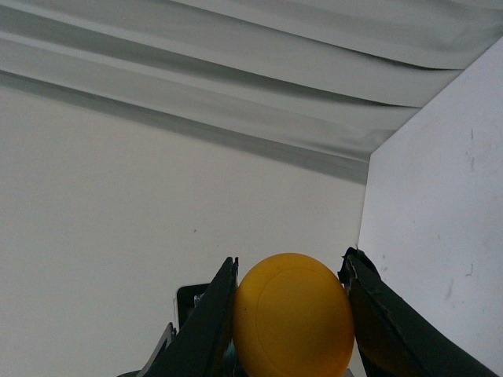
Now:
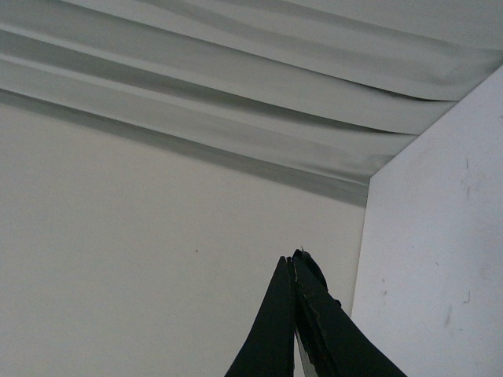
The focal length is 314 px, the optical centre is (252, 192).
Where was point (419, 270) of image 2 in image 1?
[420, 245]
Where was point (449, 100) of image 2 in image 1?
[454, 69]
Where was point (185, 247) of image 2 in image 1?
[184, 227]
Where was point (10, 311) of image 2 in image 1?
[10, 293]
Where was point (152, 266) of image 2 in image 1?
[151, 247]
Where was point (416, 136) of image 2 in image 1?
[419, 108]
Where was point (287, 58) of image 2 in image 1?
[284, 25]
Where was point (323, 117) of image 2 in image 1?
[322, 90]
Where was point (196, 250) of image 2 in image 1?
[195, 230]
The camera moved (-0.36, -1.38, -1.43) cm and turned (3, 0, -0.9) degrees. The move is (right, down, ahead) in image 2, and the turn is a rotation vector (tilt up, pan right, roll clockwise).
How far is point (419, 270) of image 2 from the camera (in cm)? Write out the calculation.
Match in image 1: (420, 245)
Lens distortion: small
Without the rotation = (420, 245) rotated by (-3, 0, 0.9) degrees = (421, 265)
Shift in y = 265 - 270 = -5 px, too small to triangulate
Depth by eye ≈ 57.8 cm
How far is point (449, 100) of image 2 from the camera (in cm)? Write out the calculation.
Match in image 1: (454, 69)
Lens distortion: small
Without the rotation = (454, 69) rotated by (-3, 0, 0.9) degrees = (452, 91)
Shift in y = 91 - 100 = -9 px, too small to triangulate
Depth by eye ≈ 58.4 cm
